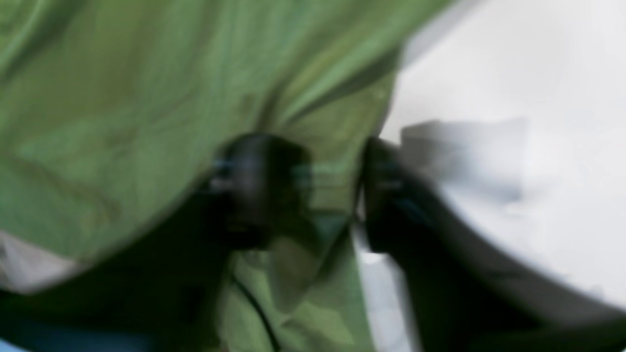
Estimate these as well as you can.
Operator: Is the point at x=445, y=120 nearer than 4 cm to the camera or not?
Robot: no
Operator: Where along the depth axis is the point at x=503, y=135, counting from the camera, in cm? Digits only.
Robot: 9.9
Operator: how far is the point at x=445, y=120 from the point at x=541, y=259 in real life
Report lengths in cm. Digits only.
Robot: 7.1
Operator: Say the depth of the point at x=368, y=100. Report lengths in cm. Digits only.
Robot: 9.8
Operator: From where this photo was taken, how far away is the point at x=561, y=194, in cm? Digits only.
Robot: 10.0
Operator: Does the point at x=541, y=259 lie beyond 30 cm of the camera?
Robot: no
